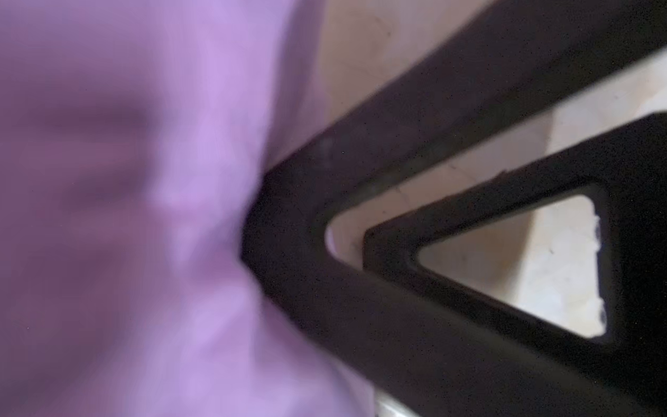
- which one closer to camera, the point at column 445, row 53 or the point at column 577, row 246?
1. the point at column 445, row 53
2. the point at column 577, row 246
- 1
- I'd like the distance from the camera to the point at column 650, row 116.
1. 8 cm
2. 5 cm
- 1
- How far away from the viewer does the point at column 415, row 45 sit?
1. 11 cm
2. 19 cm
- 1
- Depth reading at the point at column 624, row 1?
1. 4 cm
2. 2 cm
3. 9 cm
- 1
